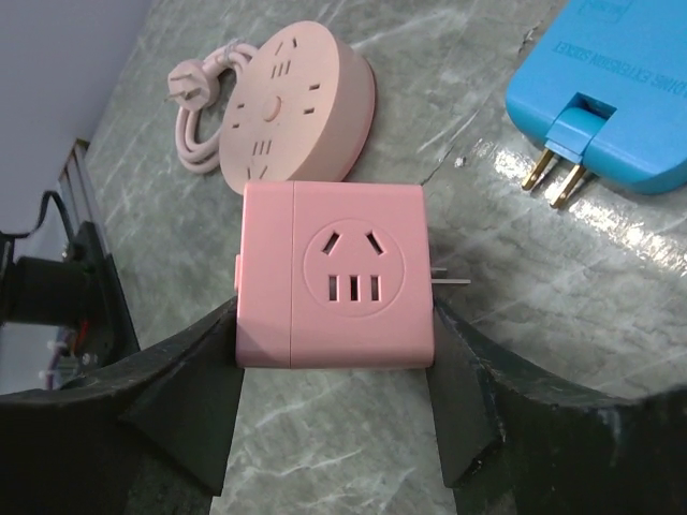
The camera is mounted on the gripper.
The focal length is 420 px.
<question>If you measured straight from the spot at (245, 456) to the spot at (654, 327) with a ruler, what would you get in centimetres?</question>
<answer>20.4 cm</answer>
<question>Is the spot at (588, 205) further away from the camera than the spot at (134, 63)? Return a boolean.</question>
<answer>false</answer>
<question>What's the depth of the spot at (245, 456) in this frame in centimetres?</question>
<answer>23.2 cm</answer>
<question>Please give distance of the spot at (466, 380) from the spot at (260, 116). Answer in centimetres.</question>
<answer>19.3 cm</answer>
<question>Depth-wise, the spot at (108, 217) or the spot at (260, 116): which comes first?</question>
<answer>the spot at (260, 116)</answer>
